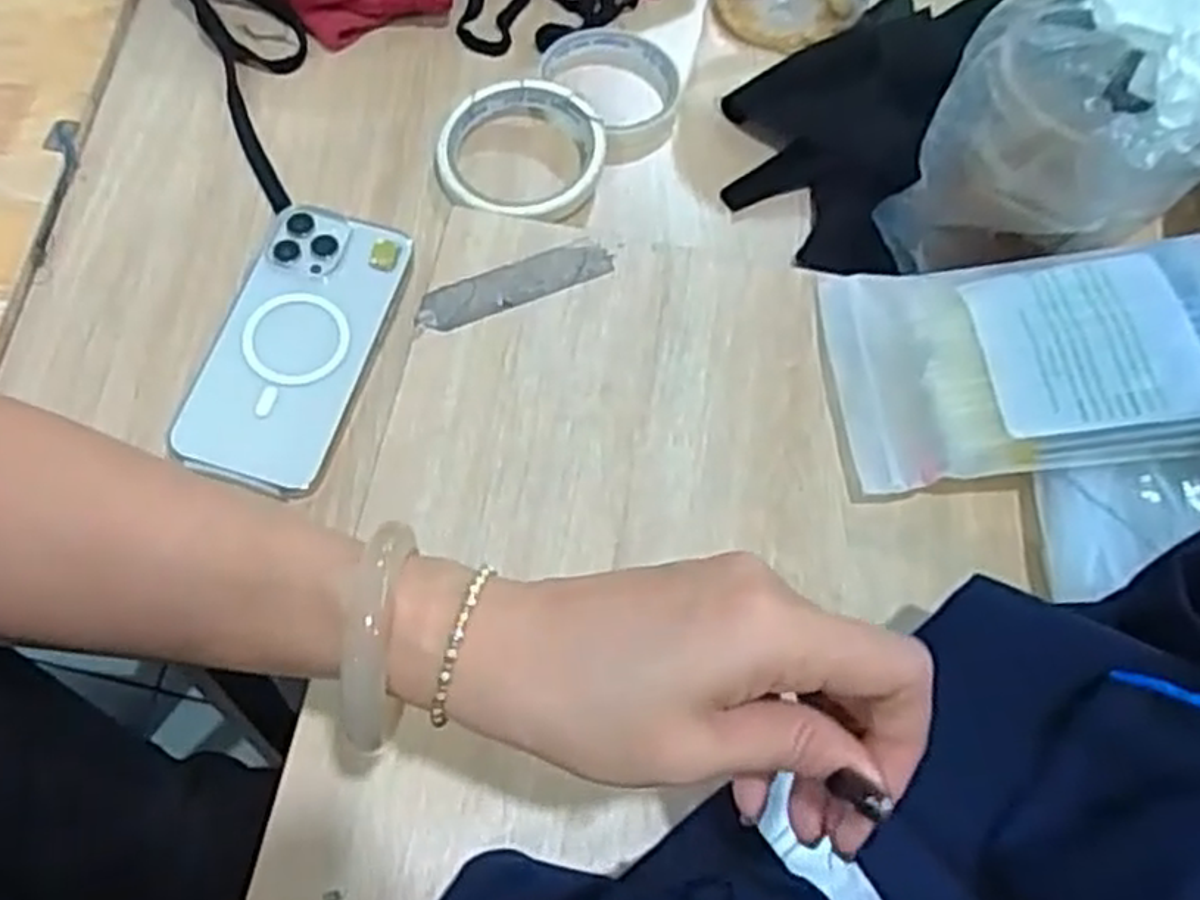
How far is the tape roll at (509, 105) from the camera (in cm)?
57.0
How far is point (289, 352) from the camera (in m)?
0.506
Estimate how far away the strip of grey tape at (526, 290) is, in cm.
49.1
